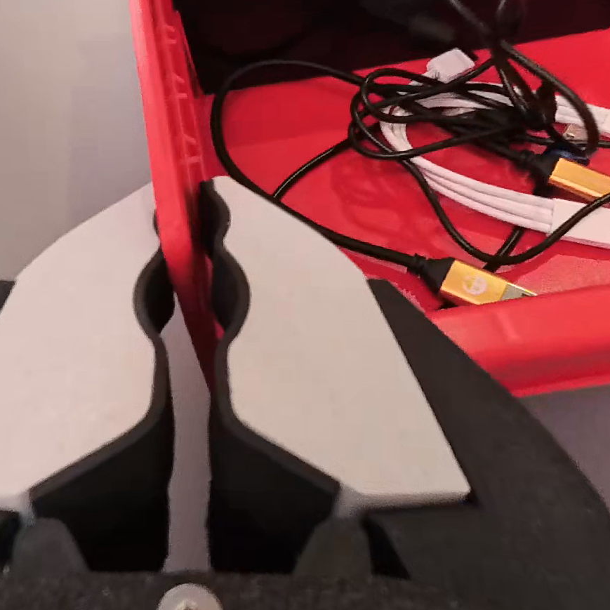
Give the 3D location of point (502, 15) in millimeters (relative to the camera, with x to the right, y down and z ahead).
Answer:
(79, -121, 237)

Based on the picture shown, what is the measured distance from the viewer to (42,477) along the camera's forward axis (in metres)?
0.06

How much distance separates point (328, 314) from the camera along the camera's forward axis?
0.297 ft

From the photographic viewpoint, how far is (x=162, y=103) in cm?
11.4

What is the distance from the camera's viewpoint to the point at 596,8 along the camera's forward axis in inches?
9.84

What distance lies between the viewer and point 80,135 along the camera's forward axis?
0.27 metres

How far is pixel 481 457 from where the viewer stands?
0.07 m

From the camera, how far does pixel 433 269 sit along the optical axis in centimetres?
19.8

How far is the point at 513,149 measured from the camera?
8.79 inches

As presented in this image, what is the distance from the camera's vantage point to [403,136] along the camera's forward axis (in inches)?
8.91
